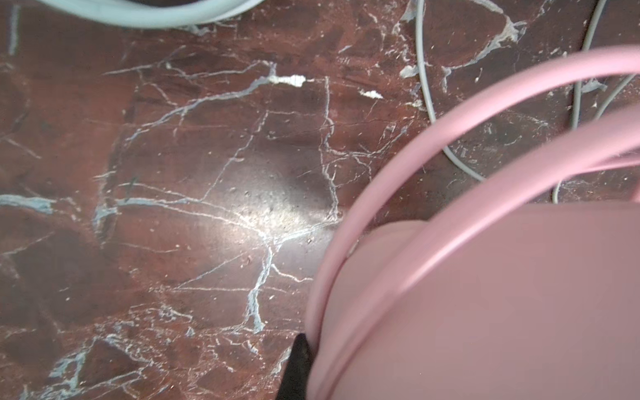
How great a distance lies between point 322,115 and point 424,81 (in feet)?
0.224

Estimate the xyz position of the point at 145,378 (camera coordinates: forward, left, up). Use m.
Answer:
(0.225, 0.138, -0.131)

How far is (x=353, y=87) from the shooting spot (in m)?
0.172

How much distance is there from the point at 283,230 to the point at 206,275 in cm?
6.3

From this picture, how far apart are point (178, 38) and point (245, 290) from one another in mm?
161

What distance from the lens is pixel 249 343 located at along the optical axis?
0.235 m

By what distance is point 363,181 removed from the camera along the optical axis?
200 mm

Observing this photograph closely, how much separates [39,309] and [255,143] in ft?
0.574

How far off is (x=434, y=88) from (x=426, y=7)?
0.150 feet

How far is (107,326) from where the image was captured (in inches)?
7.83

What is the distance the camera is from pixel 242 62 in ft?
0.502

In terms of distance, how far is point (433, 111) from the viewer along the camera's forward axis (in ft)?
0.611

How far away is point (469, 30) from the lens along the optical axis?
0.574ft

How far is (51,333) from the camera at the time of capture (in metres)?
0.191

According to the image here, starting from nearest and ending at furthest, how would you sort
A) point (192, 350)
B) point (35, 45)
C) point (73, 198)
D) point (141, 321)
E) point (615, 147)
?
point (615, 147), point (35, 45), point (73, 198), point (141, 321), point (192, 350)

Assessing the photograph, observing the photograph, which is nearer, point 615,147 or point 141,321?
point 615,147

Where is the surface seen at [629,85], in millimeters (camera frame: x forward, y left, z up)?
(222, -247, 86)

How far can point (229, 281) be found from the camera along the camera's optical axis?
207 millimetres

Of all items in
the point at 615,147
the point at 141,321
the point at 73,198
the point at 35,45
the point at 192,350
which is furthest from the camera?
the point at 192,350

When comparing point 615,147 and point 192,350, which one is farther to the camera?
point 192,350

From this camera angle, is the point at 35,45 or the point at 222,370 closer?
the point at 35,45

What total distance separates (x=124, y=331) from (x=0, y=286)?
7.5 centimetres

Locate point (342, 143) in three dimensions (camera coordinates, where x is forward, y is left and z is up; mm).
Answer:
(185, -15, 36)
